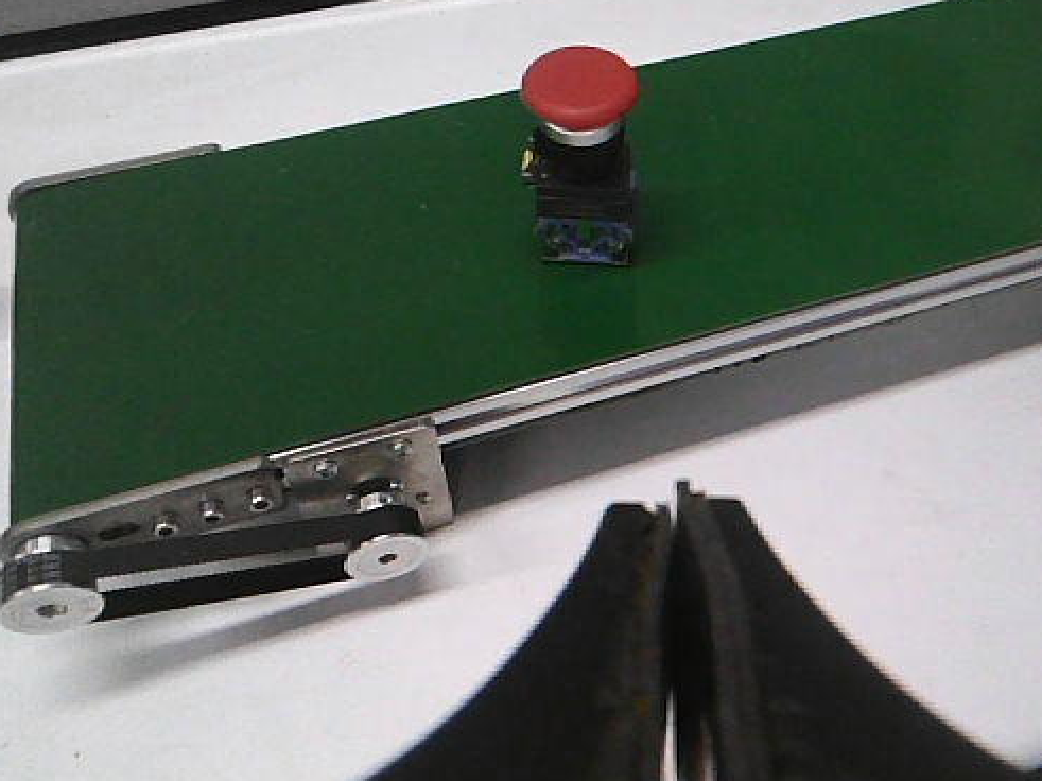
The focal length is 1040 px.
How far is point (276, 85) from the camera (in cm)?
54.8
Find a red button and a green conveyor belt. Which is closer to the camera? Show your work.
Red button: pixel (578, 85), depth ~ 33.1 cm
Green conveyor belt: pixel (234, 304), depth ~ 37.1 cm
Depths: 33.1 < 37.1
Answer: red button
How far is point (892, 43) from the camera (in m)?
0.470
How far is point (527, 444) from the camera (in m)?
0.419
